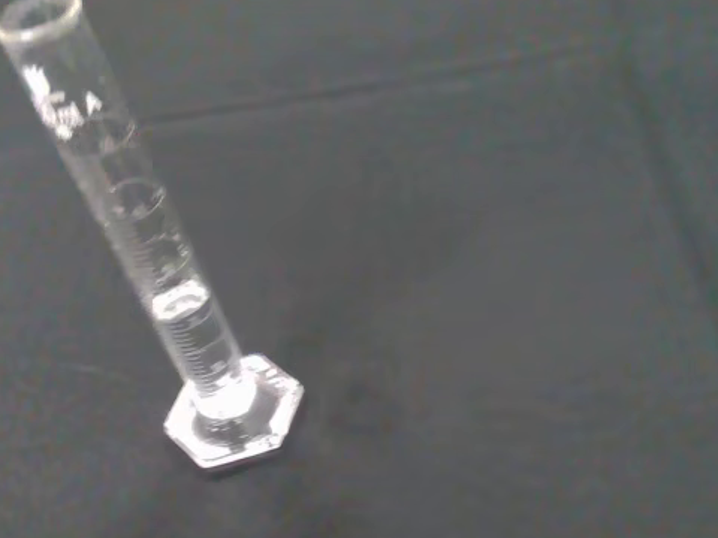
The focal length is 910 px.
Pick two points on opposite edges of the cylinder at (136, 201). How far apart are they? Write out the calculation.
True size ≈ 2.6 cm
Edges: (98, 223), (165, 186)
Size in pixels = sqrt((165 - 98)^2 + (223 - 186)^2) = 77 px
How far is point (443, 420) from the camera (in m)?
0.386
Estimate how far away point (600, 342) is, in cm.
39.7
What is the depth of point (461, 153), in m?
0.506
